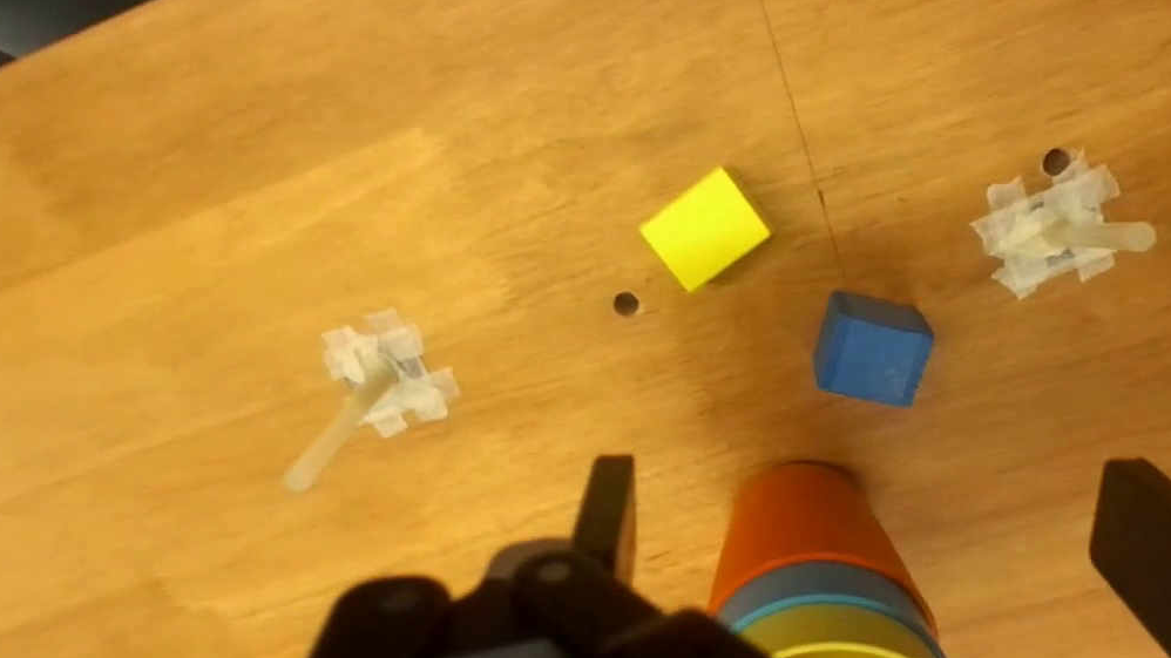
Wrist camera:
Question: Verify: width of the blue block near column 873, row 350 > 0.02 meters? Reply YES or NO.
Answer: YES

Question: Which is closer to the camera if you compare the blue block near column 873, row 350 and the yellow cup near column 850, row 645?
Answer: The yellow cup

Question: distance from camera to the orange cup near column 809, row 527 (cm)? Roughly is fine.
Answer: 28 centimeters

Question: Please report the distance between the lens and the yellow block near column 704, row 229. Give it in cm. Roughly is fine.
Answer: 29 centimeters

